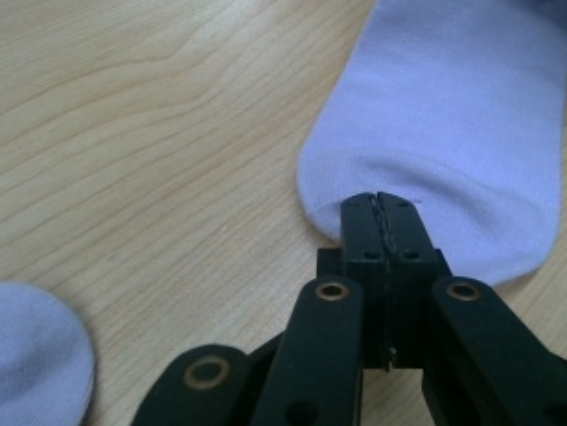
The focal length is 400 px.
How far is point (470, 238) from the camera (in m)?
0.102
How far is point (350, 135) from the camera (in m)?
0.123
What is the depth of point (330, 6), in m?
0.172
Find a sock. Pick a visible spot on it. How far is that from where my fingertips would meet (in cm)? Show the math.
Where the fingertips would meet: pixel (367, 231), depth ≈ 11.4 cm
Sock: pixel (440, 124), depth ≈ 12.8 cm
Forward = object depth − fingertip depth = 12.8 − 11.4 = 1.4 cm
Right of the fingertips ≈ 2.5 cm
Down from the fingertips ≈ -3.3 cm
Straight-line distance = √(forward² + right² + down²) = √(1.4² + 2.5² + (-3.3)²) = 4.4 cm
